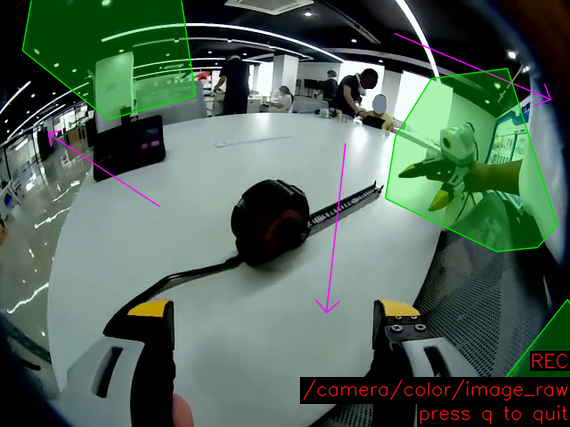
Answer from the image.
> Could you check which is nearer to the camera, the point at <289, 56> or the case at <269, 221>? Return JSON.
{"value": "case at <269, 221>"}
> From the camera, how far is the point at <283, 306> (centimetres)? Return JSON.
{"value_cm": 17.9}
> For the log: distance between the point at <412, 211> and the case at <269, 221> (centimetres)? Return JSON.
{"value_cm": 37.0}
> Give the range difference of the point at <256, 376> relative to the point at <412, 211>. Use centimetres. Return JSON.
{"value_cm": -24.1}
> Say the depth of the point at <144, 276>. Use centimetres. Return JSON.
{"value_cm": 17.6}
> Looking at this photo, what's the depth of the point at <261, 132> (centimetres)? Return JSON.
{"value_cm": 72.3}
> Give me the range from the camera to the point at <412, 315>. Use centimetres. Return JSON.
{"value_cm": 7.6}
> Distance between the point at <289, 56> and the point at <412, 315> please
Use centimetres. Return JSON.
{"value_cm": 682.3}
